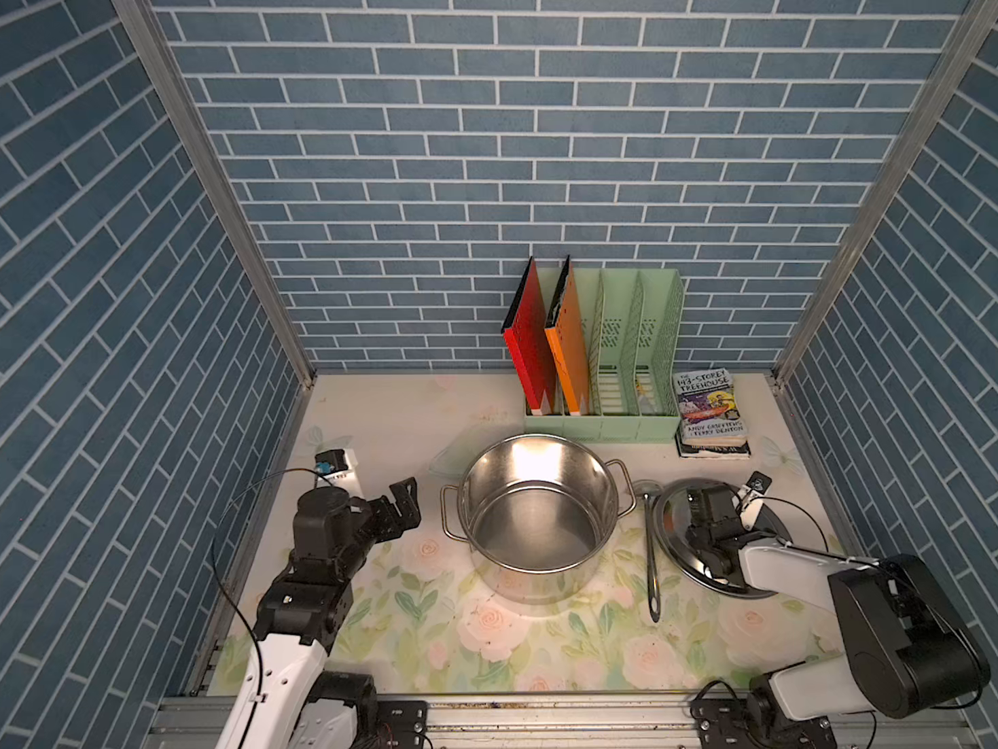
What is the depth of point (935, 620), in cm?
46.1
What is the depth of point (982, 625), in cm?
73.4
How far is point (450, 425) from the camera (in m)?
1.129
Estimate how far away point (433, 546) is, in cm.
94.2
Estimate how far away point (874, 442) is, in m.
0.953
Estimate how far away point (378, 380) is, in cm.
121.7
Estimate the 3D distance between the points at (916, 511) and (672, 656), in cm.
48.6
